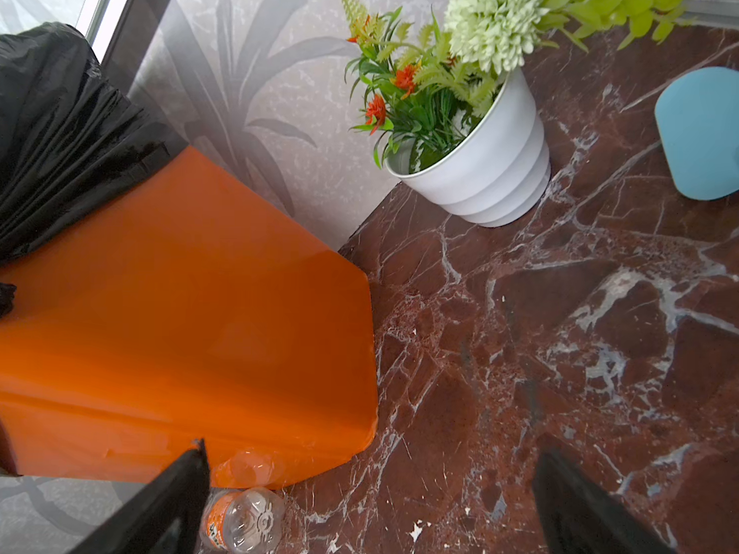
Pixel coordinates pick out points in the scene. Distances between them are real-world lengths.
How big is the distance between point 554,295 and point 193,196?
0.320 meters

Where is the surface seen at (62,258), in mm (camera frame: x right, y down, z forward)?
(-188, -11, 204)

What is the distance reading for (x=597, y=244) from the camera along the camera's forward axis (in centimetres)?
26.3

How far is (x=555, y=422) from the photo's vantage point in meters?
0.235

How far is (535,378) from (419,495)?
5.24 inches

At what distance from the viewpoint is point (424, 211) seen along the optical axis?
44.4cm

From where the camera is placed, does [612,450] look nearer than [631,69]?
Yes

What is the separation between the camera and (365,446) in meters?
0.347

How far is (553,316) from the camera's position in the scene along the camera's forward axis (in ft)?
0.870

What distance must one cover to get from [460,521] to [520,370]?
0.114 meters

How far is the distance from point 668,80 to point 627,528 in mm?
344

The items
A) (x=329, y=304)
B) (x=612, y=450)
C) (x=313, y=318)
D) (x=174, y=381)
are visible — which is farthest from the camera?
(x=329, y=304)

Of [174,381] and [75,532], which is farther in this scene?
[75,532]

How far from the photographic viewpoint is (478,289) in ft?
1.080

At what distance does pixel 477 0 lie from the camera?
19.4 cm

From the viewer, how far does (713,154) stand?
0.731 ft

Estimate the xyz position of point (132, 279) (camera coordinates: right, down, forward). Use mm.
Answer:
(-163, 1, 231)

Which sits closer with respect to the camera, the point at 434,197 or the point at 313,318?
the point at 434,197

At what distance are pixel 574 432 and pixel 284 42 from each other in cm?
47.7

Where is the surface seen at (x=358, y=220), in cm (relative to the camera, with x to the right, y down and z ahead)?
(-2.0, -9.0, 57.0)

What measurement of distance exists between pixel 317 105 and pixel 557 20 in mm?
333

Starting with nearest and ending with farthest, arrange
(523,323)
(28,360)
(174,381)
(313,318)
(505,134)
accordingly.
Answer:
(28,360)
(174,381)
(505,134)
(523,323)
(313,318)

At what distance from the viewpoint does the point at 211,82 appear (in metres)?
0.424
